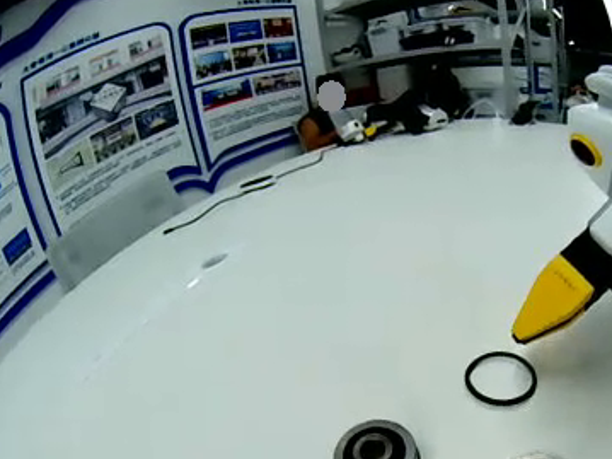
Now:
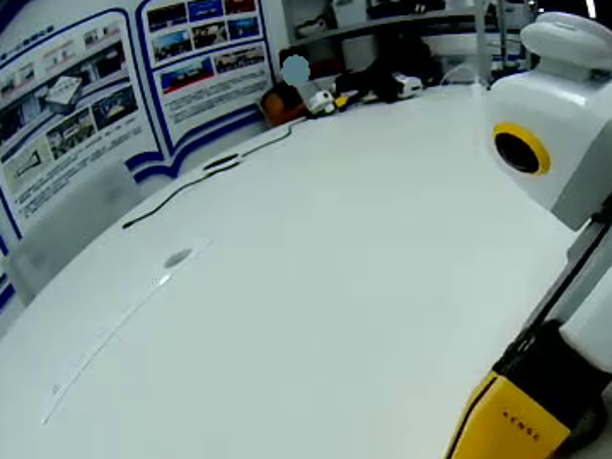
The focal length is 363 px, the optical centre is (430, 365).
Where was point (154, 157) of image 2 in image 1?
[192, 171]
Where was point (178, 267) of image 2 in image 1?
[213, 268]
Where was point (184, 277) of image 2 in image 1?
[219, 278]
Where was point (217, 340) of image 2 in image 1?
[243, 323]
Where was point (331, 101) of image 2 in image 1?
[361, 130]
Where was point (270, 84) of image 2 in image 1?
[306, 109]
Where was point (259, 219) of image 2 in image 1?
[287, 233]
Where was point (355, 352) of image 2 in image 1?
[349, 333]
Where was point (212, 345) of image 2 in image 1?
[239, 326]
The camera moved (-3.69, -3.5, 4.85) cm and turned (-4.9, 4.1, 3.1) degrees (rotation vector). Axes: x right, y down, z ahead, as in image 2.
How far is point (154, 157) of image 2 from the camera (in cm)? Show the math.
In image 1: (192, 171)
Lens distortion: too large to triangulate
Depth: about 129.8 cm
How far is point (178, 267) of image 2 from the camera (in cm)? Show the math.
In image 1: (213, 268)
Lens distortion: too large to triangulate
Depth: about 32.4 cm
